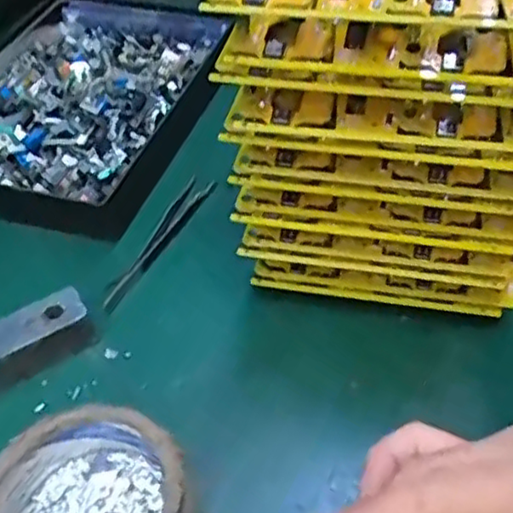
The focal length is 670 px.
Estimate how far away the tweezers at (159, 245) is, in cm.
42.8
